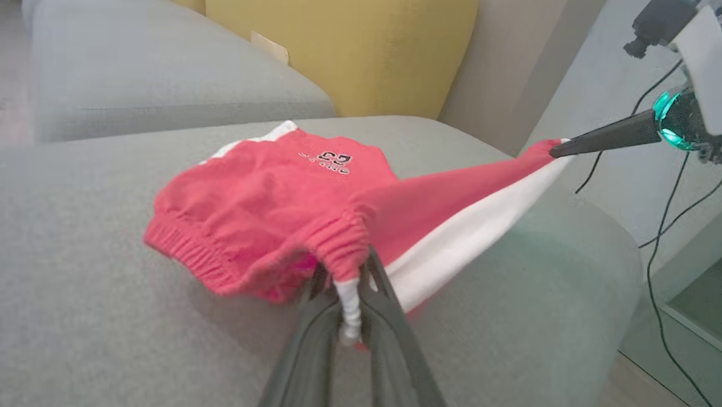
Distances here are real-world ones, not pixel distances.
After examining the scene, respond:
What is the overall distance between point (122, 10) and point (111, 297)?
3.590 feet

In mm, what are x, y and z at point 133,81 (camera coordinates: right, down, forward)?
(-384, -207, 507)

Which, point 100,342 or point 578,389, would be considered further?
point 578,389

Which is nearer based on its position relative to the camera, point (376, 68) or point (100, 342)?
point (100, 342)

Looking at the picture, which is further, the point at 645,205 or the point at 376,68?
the point at 645,205

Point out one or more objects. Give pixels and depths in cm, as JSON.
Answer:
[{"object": "yellow pillow", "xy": [347, 43], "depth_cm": 75.7}]

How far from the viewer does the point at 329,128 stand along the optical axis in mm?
485

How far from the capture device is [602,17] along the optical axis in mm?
848

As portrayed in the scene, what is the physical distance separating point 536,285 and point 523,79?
666 millimetres

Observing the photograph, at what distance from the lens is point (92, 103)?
0.453m

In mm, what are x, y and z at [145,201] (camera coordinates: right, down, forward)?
(-172, -2, 236)

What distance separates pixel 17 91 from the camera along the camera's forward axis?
1.076 metres

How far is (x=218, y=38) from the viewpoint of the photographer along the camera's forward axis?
0.875 meters

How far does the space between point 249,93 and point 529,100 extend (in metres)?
0.728

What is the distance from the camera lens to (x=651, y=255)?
0.855 metres

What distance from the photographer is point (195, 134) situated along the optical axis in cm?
36.1

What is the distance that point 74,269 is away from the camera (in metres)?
0.173

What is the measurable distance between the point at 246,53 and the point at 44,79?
17.04 inches
